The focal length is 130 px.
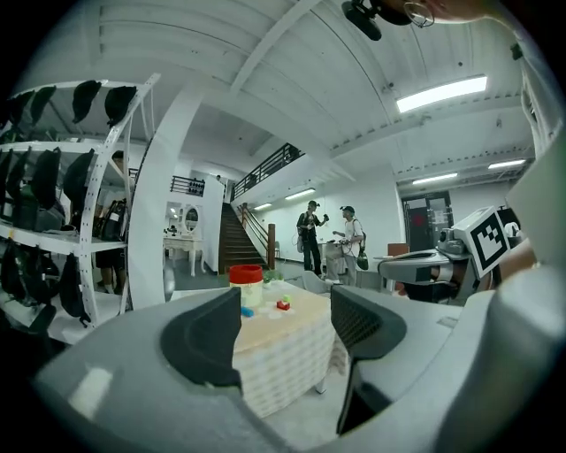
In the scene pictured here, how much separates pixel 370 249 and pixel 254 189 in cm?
410.8

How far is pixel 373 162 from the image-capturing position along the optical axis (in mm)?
2662

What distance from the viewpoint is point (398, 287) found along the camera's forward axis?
2.16 m

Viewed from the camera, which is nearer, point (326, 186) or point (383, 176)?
point (383, 176)

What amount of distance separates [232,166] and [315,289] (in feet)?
23.37

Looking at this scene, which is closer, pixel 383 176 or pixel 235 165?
pixel 383 176

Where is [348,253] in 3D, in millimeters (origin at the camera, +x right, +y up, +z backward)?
(1169, -566, -2328)

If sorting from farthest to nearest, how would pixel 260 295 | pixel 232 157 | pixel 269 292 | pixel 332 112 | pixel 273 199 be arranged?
pixel 232 157 → pixel 273 199 → pixel 332 112 → pixel 269 292 → pixel 260 295

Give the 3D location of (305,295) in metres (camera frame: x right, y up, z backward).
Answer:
(0.127, -0.452, -0.775)

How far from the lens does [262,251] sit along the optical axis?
4331 millimetres

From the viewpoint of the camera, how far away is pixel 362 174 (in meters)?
3.13

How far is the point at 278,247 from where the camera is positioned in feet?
17.15

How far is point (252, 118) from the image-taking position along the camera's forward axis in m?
1.46

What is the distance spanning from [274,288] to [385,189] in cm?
329.3

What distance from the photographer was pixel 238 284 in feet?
1.98

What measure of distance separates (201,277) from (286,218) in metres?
3.48

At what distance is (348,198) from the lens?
3.39 metres

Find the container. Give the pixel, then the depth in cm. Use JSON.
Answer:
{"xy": [246, 286], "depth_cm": 60.7}
